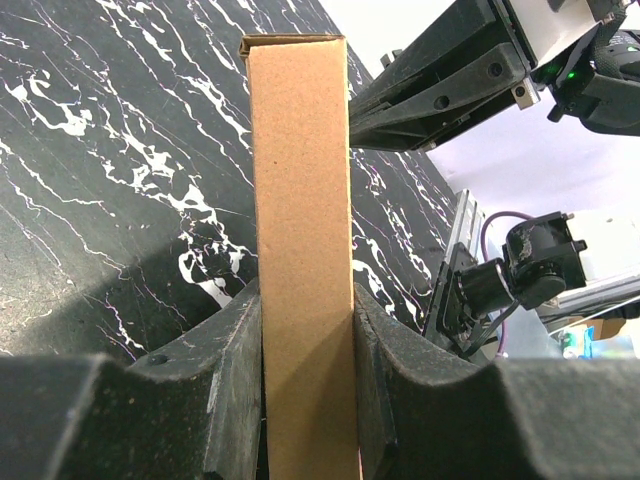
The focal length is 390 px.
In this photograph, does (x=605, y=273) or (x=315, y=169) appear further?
(x=605, y=273)

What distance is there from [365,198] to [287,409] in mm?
352

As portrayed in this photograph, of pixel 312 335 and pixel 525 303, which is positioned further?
pixel 525 303

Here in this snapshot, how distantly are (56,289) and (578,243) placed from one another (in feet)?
1.51

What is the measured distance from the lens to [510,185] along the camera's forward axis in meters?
0.71

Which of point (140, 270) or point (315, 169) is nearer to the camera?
point (315, 169)

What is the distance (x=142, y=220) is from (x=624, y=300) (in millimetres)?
807

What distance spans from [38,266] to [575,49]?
1.197ft

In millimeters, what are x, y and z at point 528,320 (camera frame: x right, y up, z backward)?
(383, -138, -689)

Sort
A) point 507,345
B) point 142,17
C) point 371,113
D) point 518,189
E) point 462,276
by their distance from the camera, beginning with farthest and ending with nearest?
point 518,189 > point 507,345 > point 462,276 > point 142,17 > point 371,113

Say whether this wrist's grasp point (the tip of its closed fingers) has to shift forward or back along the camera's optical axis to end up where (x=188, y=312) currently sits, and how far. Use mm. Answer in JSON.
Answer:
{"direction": "forward", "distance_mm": 83}

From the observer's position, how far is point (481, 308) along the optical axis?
0.49 meters

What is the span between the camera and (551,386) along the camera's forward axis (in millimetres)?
32

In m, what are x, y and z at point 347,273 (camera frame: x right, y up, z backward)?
(0.010, -0.009, -0.117)

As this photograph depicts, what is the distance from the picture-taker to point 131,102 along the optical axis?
0.885ft

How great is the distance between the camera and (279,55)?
11.0cm

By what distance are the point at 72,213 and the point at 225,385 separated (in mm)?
177

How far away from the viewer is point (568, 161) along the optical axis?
65.4cm

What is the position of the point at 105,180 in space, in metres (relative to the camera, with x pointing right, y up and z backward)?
(-0.123, 0.037, -0.231)

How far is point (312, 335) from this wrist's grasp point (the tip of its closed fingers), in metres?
0.03

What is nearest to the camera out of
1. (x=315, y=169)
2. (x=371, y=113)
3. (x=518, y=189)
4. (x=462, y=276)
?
(x=315, y=169)

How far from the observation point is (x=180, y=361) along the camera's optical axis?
0.246 ft

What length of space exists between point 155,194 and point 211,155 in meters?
0.07

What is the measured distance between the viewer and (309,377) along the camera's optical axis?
12.1cm

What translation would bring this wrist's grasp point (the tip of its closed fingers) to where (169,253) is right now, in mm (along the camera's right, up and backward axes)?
(-86, 12, -91)

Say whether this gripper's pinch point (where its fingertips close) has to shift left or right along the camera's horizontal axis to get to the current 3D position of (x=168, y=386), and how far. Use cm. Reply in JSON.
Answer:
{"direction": "left", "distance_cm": 1.6}

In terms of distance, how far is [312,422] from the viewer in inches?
4.86
